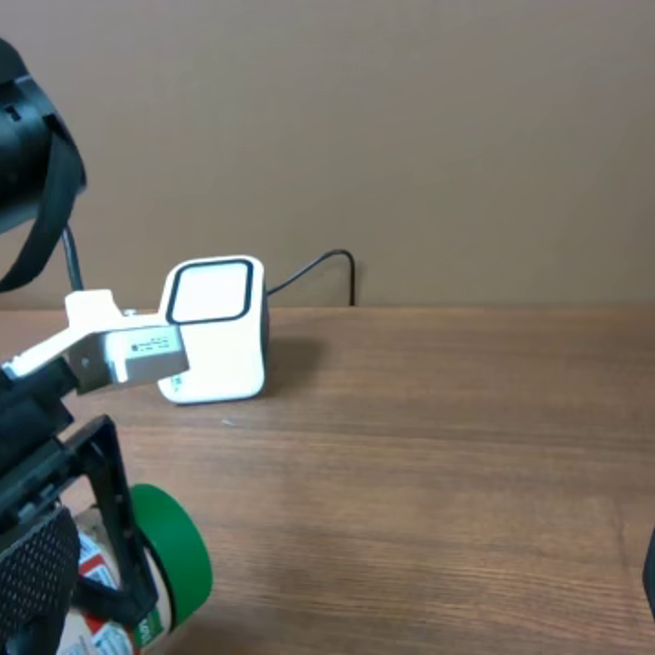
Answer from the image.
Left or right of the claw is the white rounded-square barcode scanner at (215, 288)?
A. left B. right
A
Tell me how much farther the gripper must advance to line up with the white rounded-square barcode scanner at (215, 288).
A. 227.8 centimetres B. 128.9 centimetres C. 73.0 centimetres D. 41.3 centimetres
D
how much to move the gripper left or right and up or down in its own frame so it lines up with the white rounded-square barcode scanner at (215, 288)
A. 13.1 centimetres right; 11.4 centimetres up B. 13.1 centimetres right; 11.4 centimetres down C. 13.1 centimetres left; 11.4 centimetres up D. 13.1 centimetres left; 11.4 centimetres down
D
